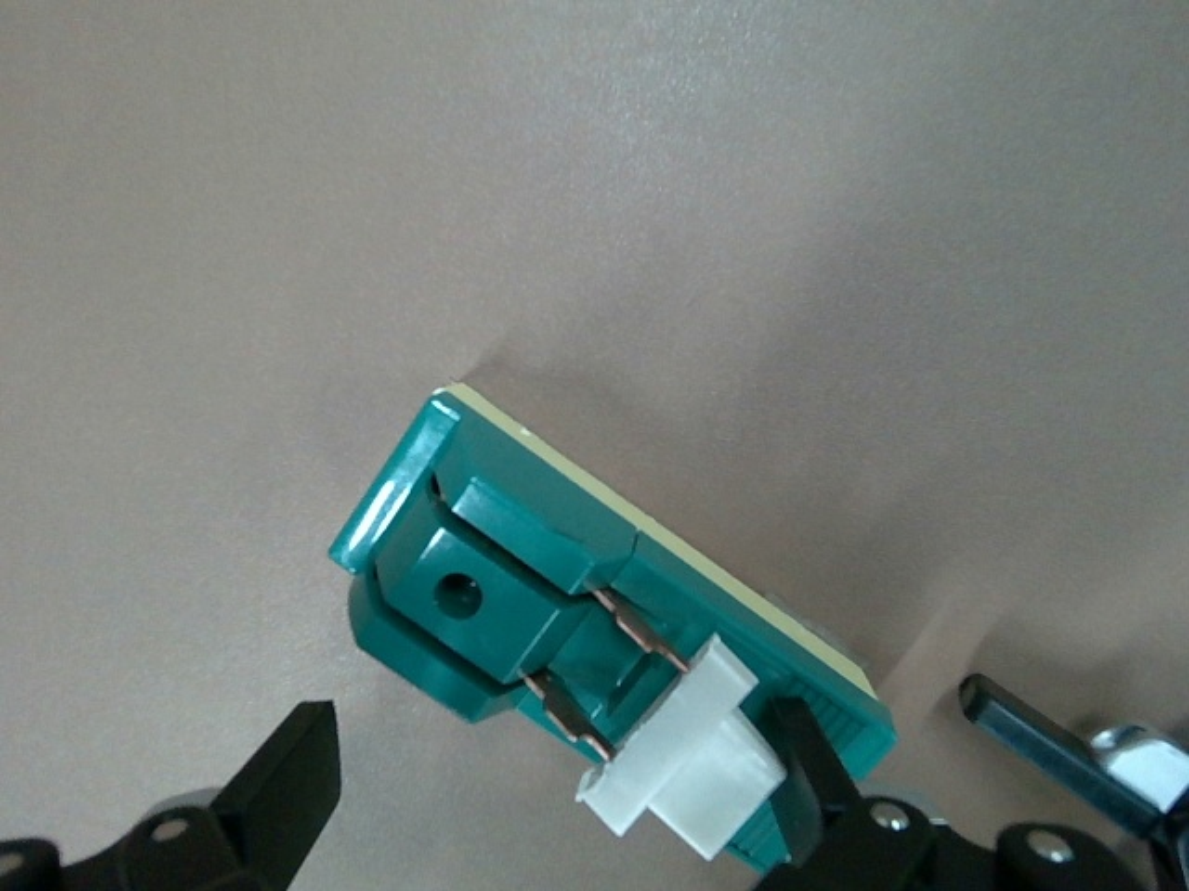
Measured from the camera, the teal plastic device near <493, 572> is 0.124 m away.
